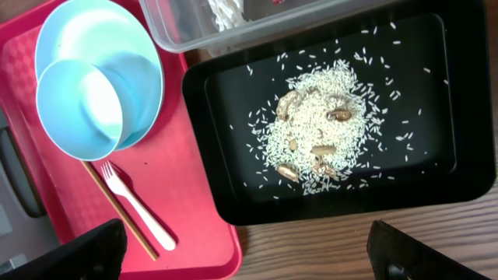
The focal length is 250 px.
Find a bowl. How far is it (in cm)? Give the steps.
Position in the image: (92, 32)
Opposite edges: (49, 15), (159, 111)
Size in the image = sqrt((159 - 49)^2 + (111 - 15)^2) = 146 px
Physical size ≈ 17.4 cm
Depth = focal length * physical size / size in the image = 250 * 17.4 / 146 = 29.8 cm
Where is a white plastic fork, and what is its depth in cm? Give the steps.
Position in the image: (118, 187)
Opposite edges: (101, 166), (171, 250)
Size in the image = sqrt((171 - 101)^2 + (250 - 166)^2) = 109 px
Physical size ≈ 15.6 cm
Depth = focal length * physical size / size in the image = 250 * 15.6 / 109 = 35.8 cm
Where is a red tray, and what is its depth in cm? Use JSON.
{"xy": [161, 163], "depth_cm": 33.9}
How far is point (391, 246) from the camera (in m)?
0.080
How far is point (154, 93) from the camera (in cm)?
30.8
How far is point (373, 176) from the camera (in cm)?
28.1
